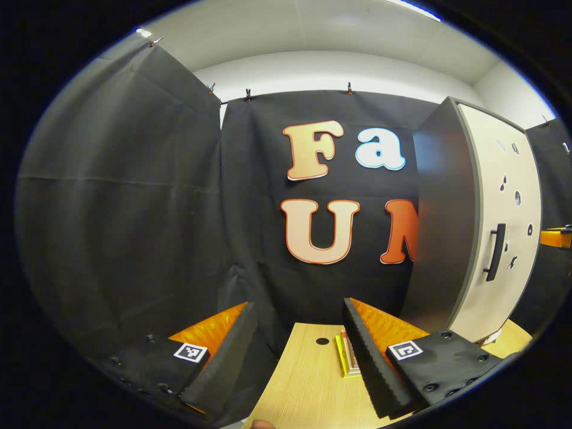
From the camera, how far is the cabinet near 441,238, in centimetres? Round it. 42
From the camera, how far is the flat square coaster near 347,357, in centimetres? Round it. 47
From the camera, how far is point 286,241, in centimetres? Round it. 86
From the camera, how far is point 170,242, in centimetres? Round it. 54
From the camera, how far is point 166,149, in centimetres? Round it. 53
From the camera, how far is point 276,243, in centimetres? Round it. 88
